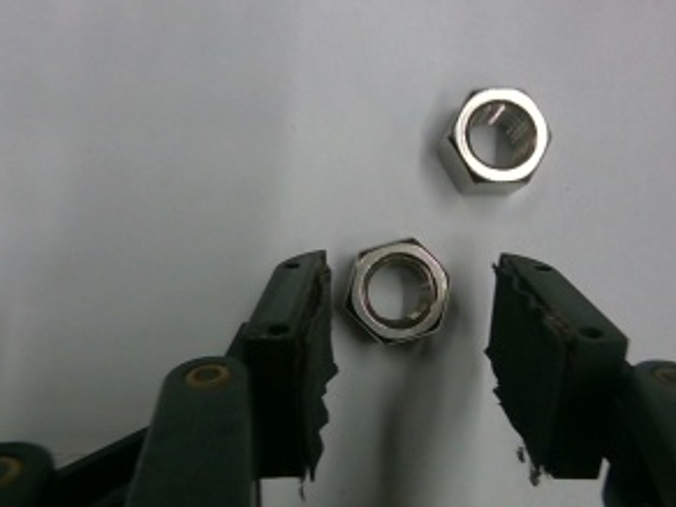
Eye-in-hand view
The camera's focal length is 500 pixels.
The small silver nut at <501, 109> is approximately 2.1 centimetres in width.
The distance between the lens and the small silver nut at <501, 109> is 11.2 centimetres.
